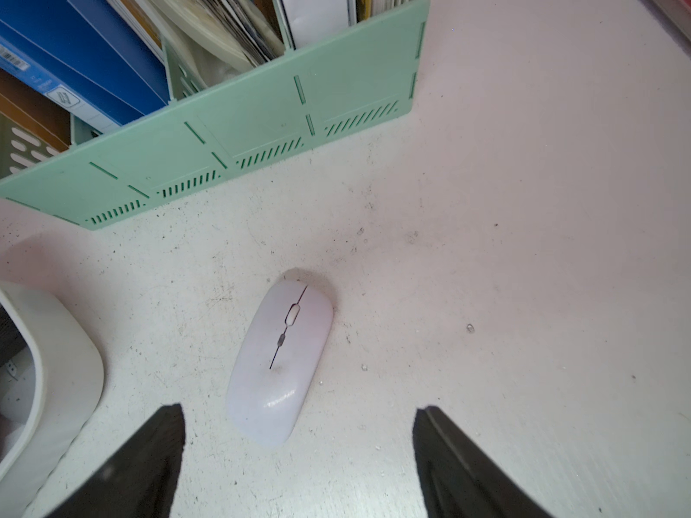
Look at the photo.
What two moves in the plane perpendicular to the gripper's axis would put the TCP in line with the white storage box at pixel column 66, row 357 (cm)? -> left: 18.6, down: 7.6
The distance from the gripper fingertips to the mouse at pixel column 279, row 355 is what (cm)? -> 11.2
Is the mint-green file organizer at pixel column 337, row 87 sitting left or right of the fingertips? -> right
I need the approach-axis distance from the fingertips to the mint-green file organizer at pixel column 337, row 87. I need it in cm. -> 17.1
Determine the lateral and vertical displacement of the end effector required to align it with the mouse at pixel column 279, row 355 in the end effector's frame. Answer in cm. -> left: 1.9, down: 6.1
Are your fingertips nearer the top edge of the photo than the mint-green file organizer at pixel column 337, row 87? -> no
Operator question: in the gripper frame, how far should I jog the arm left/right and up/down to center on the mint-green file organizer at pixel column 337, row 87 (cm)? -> right: 2.1, up: 9.7
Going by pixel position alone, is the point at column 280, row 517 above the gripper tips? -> no
